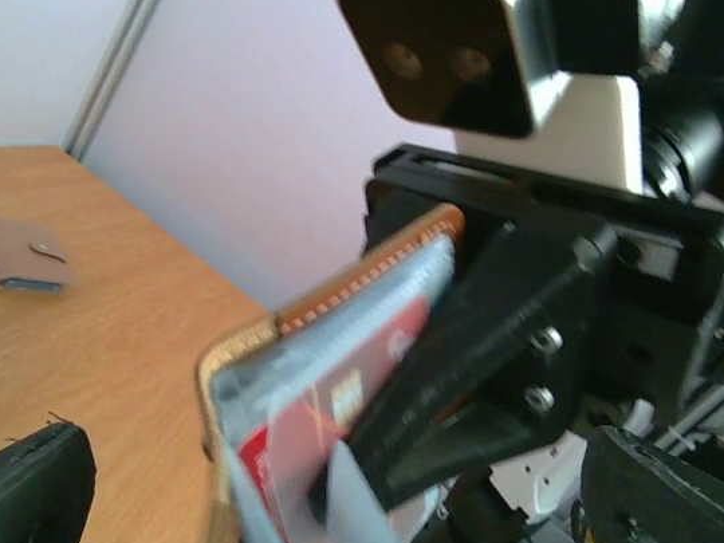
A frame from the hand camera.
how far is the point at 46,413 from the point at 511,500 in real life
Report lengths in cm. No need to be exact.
~42 cm
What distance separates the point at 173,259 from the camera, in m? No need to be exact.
~0.76 m
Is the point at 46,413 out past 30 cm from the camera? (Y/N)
Y
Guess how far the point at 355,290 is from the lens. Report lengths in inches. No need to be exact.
~4 in
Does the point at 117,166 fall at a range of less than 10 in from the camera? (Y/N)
N
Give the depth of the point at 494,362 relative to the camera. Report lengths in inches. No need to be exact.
~5 in
